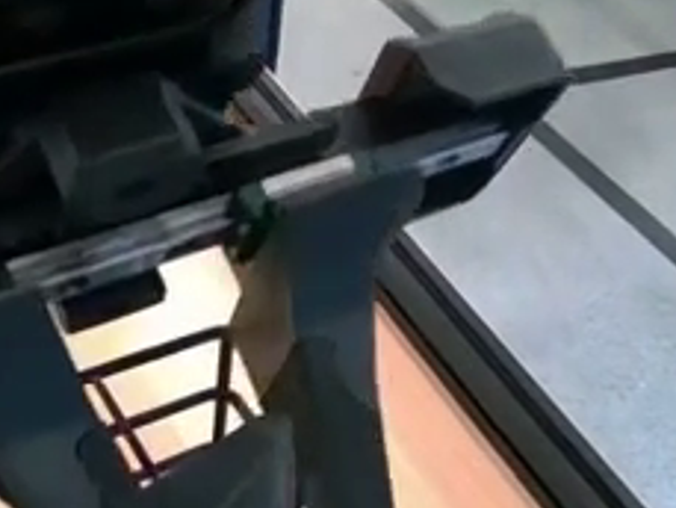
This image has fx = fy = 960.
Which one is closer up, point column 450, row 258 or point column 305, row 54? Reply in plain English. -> Point column 450, row 258 is nearer the lens.
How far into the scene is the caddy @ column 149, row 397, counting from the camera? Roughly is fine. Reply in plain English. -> I'd say 34 cm.
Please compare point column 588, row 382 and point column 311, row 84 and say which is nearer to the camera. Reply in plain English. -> Point column 588, row 382 is closer to the camera.
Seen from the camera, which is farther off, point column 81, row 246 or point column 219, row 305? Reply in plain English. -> Point column 219, row 305 is the more distant one.
